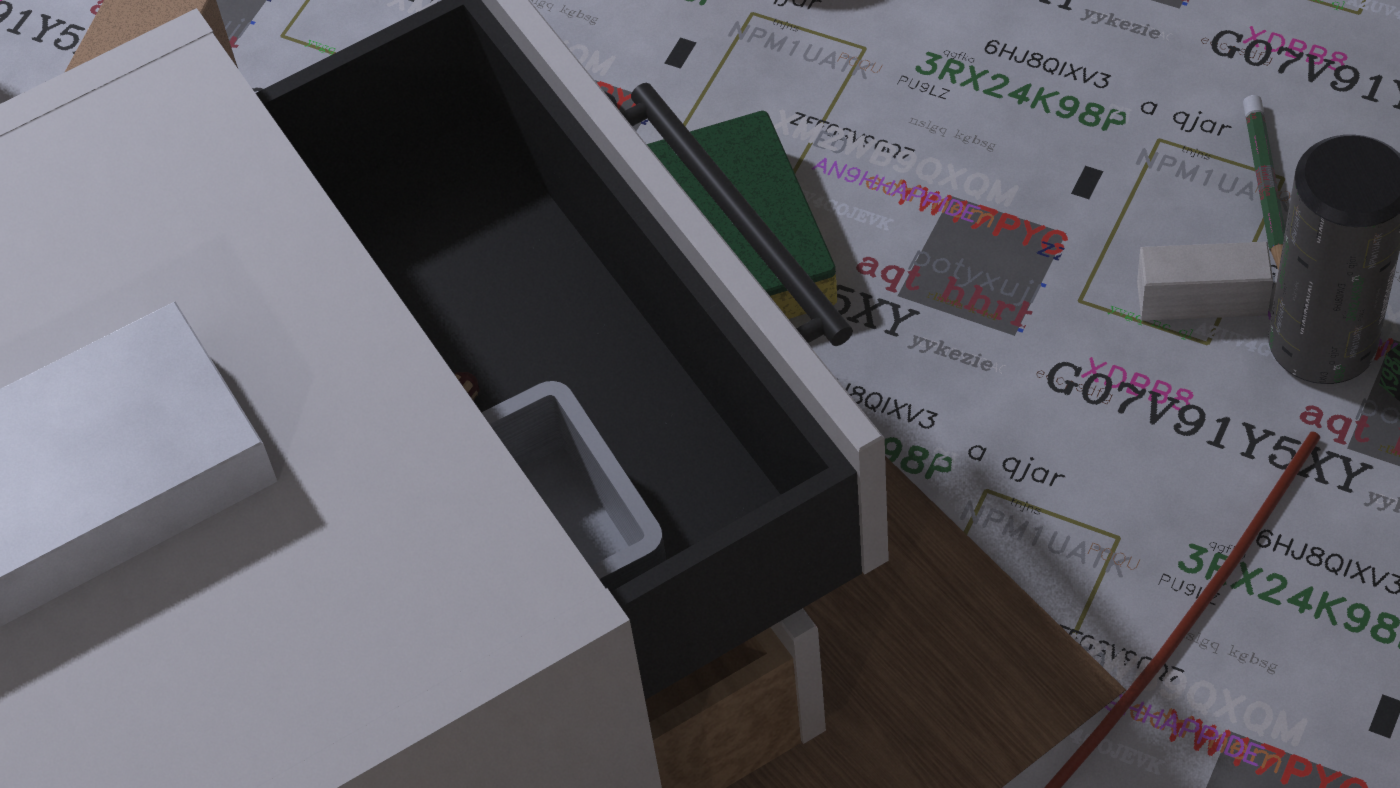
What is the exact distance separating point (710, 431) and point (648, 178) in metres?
0.116

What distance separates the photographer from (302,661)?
3.329 ft

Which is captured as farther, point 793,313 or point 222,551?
point 793,313

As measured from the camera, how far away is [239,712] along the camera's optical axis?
1.005 metres

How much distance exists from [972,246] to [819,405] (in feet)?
1.125

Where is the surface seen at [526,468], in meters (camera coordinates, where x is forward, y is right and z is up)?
(1.186, -0.075, -0.032)

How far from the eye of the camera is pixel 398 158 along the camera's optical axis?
4.241ft

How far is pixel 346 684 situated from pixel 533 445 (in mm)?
199

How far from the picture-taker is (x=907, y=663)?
1.274m

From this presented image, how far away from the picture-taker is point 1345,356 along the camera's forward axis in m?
1.321

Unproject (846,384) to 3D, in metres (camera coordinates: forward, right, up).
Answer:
(1.365, 0.073, 0.005)

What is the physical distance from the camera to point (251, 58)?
1.517 m

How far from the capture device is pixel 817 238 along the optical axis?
1379 millimetres

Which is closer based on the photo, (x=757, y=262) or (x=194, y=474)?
(x=194, y=474)

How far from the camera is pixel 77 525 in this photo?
1.022 metres

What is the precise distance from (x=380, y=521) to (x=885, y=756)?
0.310 m

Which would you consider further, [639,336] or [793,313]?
[793,313]
